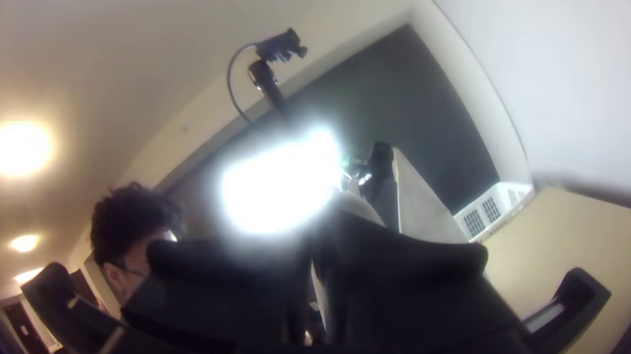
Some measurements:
Which has the larger distance to the camera, the spot at [210, 35] or the spot at [475, 34]?
Between the spot at [210, 35] and the spot at [475, 34], the greater distance from the camera belongs to the spot at [210, 35].
Tell me the depth offset from the spot at [170, 29] to the spot at [326, 29]. Answer in cm.
Taking the spot at [170, 29] as the reference, the spot at [326, 29] is farther away by 47 centimeters.
How far does the spot at [170, 29] sit from the spot at [491, 263], in cm?
The actual distance between the spot at [491, 263] and the spot at [170, 29] is close to 188 centimeters.
what depth is the spot at [421, 119] at
Answer in cm.
The camera sees the spot at [421, 119] at a depth of 171 centimeters.
dist the spot at [469, 110] to the spot at [475, 34], in cm?
The spot at [469, 110] and the spot at [475, 34] are 80 centimeters apart.
what is distance of the spot at [491, 263] to the camera
Answer in cm.
The spot at [491, 263] is at a depth of 69 centimeters.
From this vantage point, how far off is the spot at [469, 110], in cm?
The distance from the camera to the spot at [469, 110] is 160 centimeters.
